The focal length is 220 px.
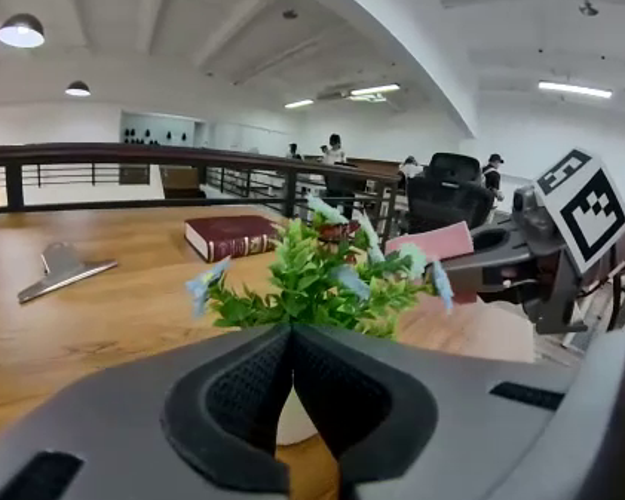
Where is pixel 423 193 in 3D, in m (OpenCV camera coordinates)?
(0.686, -0.327, 1.277)

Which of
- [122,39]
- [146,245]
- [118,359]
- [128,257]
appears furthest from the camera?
[122,39]

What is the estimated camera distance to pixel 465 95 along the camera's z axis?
2.650 metres

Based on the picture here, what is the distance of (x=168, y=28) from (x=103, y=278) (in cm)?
486.6

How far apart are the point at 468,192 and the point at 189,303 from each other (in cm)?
134.2

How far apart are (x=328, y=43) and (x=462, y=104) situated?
234.9cm

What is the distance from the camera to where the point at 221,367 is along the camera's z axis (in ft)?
0.225

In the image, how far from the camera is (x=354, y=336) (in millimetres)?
96

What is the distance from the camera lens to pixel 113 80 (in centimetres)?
275.8

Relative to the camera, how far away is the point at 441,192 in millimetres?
1187

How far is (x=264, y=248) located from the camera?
489mm

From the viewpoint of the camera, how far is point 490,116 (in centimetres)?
323.8

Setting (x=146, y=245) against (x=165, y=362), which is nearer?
(x=165, y=362)

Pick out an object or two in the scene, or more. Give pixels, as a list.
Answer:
- plant (318, 288)

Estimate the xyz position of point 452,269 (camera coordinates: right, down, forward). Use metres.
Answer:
(0.131, 0.021, 0.197)

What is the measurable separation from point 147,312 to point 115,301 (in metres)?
0.055

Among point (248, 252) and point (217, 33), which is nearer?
point (248, 252)

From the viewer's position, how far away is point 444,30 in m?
1.769
